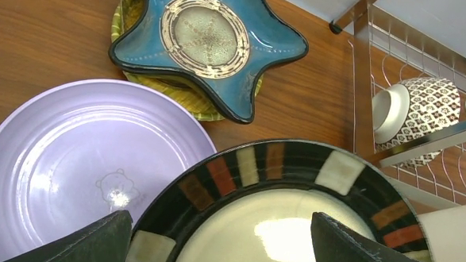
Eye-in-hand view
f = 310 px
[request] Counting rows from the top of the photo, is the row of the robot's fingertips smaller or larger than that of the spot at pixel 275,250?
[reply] Smaller
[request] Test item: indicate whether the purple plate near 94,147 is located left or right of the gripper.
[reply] Left
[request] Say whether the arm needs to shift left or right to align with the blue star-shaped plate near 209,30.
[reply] Left
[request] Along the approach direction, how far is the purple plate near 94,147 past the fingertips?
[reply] 12.0 centimeters
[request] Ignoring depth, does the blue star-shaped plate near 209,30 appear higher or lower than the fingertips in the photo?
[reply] Higher
